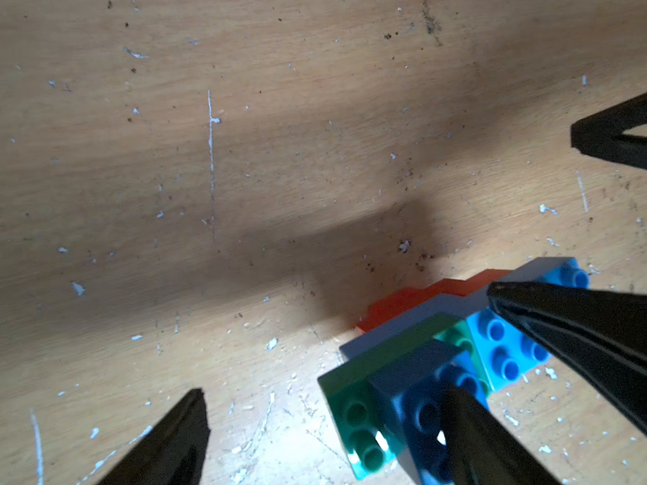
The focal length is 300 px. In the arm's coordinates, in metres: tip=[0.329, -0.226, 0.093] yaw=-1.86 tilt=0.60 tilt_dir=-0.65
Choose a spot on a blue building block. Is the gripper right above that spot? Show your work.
Blue building block: pixel (409, 386)
Spot straight below the gripper: (283, 335)
Gap right in the picture ≈ 0.024 m
Gap up in the picture ≈ 0.007 m, after correcting for the viewing angle (in raw pixels, the point is below the landing spot)
Picture right, in the arm's axes = (cos(yaw), sin(yaw)) = (cos(-1.86), sin(-1.86)) = (-0.285, -0.958)
Picture up, in the arm's axes = (-sin(yaw), cos(yaw)) = (0.958, -0.285)
Move = gap right × picture right + gap up × picture up = 0.024 × (-0.285, -0.958) + 0.007 × (0.958, -0.285) = (0.000, -0.025) m
Goal = tip + move = (0.329, -0.226) + (0.000, -0.025) = (0.329, -0.251) m
Distance to move = √(0.000² + (-0.025)²) = 0.025 m
Lined up (within 0.02 m)? 0.025 ≥ 0.02, so no
